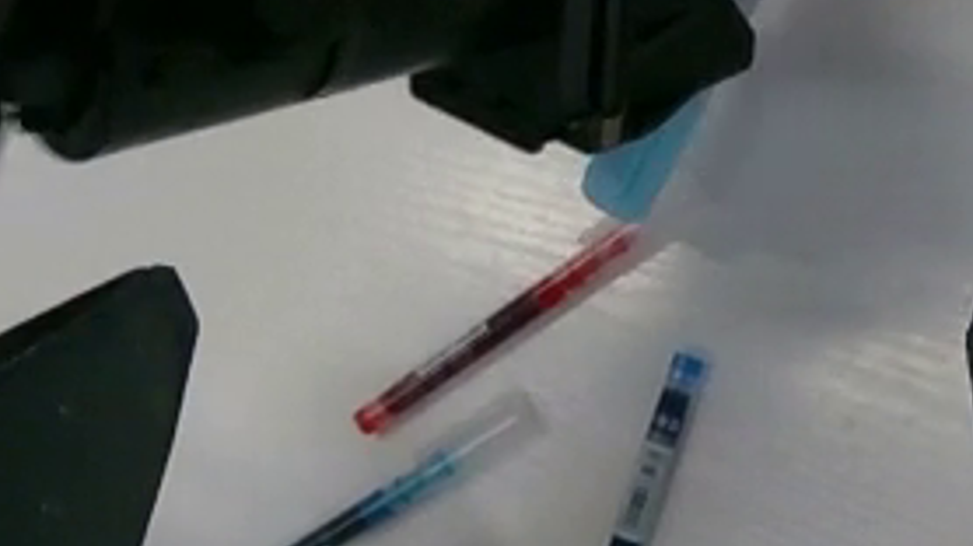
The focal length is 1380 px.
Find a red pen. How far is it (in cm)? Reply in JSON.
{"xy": [589, 264], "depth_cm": 44.3}
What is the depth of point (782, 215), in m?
0.424
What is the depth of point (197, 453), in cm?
48.7
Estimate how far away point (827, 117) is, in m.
0.426
